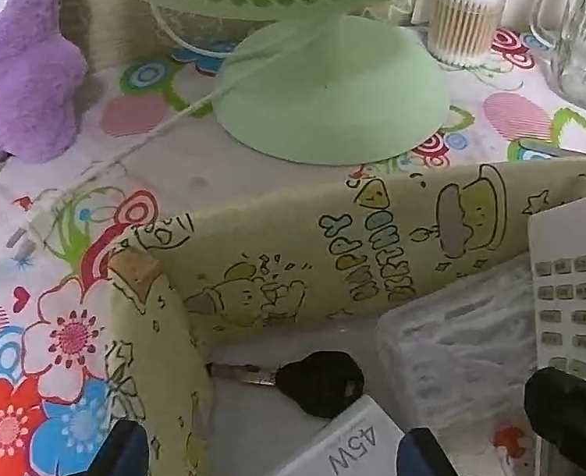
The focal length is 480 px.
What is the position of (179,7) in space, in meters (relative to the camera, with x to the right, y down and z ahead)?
(-0.053, -0.113, 0.209)

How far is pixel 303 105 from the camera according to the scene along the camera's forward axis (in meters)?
0.311

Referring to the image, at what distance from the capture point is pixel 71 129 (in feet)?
1.091

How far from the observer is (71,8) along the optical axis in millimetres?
342

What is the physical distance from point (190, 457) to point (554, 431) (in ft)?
0.391

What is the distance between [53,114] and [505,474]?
1.165 feet

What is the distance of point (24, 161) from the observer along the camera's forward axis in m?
0.333

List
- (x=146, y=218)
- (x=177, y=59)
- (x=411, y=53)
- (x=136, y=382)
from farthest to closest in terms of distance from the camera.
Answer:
(x=177, y=59), (x=411, y=53), (x=146, y=218), (x=136, y=382)

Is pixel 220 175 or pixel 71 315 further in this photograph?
pixel 220 175

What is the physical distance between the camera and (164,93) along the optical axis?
0.364 metres

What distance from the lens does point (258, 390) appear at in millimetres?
211

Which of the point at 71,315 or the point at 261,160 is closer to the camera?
the point at 71,315

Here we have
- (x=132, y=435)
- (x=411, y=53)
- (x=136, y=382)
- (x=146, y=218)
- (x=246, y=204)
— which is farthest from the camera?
(x=411, y=53)

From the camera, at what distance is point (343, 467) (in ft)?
0.540

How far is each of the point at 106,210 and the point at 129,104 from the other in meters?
0.112

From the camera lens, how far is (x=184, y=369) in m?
0.174

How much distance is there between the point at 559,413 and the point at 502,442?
9.8 centimetres

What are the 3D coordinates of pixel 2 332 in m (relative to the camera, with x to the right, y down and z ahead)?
(-0.174, 0.052, 0.246)

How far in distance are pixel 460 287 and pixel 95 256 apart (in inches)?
8.13

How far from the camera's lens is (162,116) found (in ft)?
1.134

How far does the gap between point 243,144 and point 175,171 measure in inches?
1.92

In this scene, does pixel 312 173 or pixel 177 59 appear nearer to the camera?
pixel 312 173

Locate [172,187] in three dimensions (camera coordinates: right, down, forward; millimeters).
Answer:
(-76, -33, 301)
